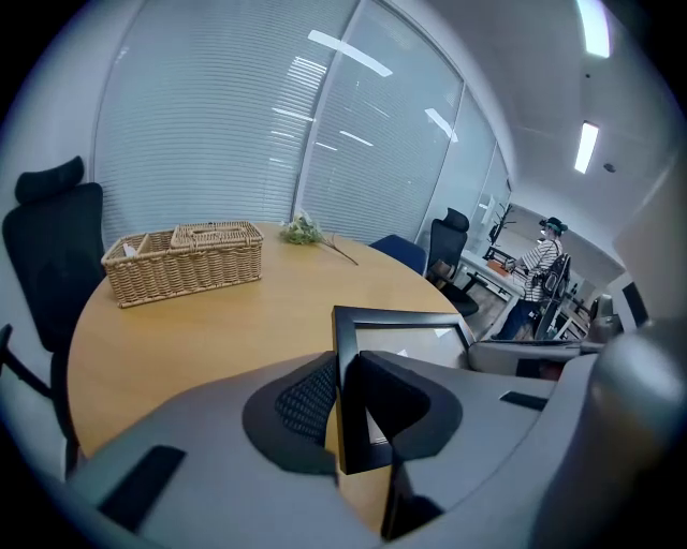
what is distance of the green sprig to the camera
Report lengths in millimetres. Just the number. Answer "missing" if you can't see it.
572
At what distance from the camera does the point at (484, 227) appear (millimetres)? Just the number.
2195
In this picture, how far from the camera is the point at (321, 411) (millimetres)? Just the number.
64
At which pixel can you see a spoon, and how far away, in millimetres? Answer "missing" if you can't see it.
missing
